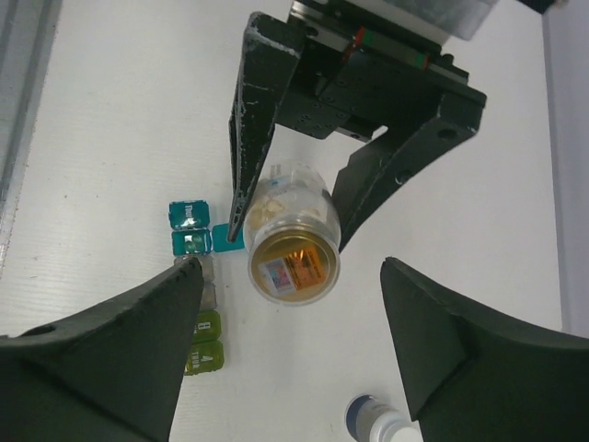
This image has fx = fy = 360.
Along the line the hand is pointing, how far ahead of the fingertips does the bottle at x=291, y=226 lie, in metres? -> 0.012 metres
